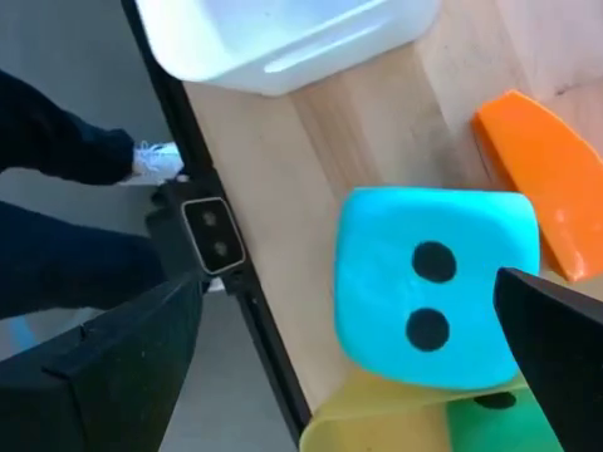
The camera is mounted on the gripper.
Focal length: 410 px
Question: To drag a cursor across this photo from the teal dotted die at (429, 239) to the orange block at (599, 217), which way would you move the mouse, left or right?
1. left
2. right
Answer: 2.

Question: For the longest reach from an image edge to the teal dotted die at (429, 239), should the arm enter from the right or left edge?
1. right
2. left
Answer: 2.

